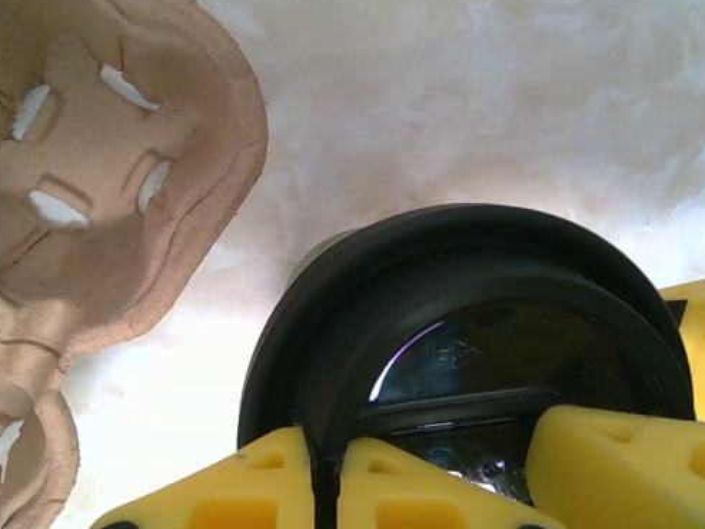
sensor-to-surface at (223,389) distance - 0.209 m
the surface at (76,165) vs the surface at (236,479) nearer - the surface at (236,479)
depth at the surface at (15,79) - 0.170 m
